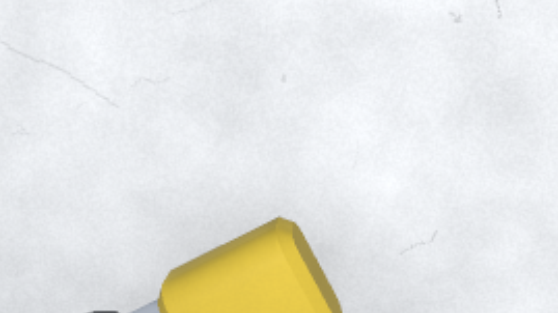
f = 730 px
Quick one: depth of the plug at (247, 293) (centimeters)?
Approximately 16.2 cm.

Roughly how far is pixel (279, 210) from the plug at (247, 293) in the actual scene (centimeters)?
Approximately 2.6 cm.

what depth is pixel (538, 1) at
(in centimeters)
Approximately 16.6 cm.

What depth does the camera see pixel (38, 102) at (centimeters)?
Approximately 17.9 cm.

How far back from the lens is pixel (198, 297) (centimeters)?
Approximately 16.3 cm.

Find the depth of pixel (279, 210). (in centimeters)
Approximately 18.0 cm.

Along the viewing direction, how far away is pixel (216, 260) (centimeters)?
Approximately 16.6 cm.

